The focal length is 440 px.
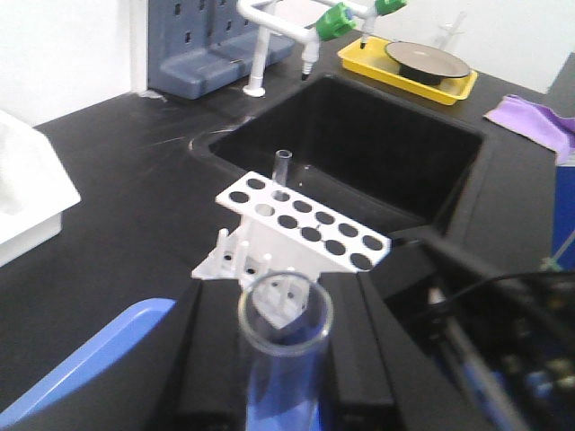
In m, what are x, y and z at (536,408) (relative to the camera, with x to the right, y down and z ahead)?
(0.110, 0.091, 0.191)

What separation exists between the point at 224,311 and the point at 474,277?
18.2 centimetres

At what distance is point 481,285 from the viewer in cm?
23.0

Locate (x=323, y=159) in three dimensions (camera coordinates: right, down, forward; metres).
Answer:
(0.121, -0.095, 1.169)

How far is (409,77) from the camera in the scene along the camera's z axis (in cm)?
112.1

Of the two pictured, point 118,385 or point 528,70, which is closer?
point 118,385

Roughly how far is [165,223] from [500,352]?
0.43 meters

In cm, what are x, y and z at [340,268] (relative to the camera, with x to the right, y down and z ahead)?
(6.0, 7.1, 43.0)

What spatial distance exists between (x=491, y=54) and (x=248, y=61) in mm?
779

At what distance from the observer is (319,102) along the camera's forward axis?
1.09 metres

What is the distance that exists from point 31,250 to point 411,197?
0.86 metres

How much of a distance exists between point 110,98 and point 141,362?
2.601 feet

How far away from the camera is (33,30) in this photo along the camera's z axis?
0.62m

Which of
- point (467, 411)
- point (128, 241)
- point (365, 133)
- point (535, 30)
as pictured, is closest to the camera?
point (467, 411)

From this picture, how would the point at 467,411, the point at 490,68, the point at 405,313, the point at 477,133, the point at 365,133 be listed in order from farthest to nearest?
the point at 490,68 → the point at 365,133 → the point at 477,133 → the point at 405,313 → the point at 467,411

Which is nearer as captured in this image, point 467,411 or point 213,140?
point 467,411

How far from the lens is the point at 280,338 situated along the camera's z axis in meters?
0.10

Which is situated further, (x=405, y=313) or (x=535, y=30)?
(x=535, y=30)

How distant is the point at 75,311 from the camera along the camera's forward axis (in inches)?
17.48

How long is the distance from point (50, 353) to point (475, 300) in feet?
1.19

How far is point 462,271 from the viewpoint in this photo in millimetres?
241

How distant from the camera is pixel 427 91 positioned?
106.7cm

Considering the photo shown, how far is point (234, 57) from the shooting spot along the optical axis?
927 millimetres
